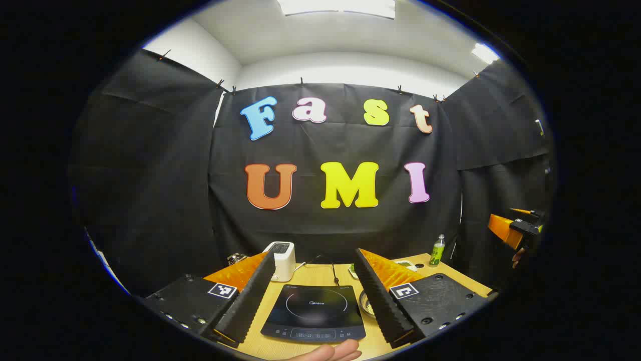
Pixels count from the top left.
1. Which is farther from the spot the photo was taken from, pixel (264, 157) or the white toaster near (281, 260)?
pixel (264, 157)
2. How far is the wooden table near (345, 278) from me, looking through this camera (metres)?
About 0.599 m from the camera.
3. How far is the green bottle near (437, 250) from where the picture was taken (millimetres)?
That's 541 mm.
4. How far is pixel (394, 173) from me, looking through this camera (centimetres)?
88.7 cm, roughly.
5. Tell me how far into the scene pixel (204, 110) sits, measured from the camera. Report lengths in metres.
About 0.803 m.
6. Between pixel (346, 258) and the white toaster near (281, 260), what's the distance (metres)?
Approximately 0.453 m.
